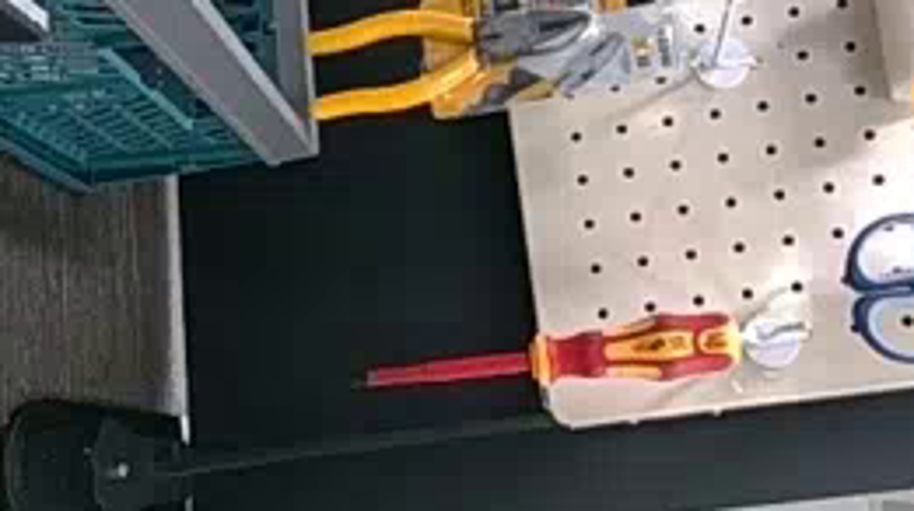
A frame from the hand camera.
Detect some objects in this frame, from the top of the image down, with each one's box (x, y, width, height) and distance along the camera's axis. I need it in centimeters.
- yellow pliers: [308, 7, 284, 115]; 40.7 cm
- red screwdriver: [364, 315, 378, 73]; 36.4 cm

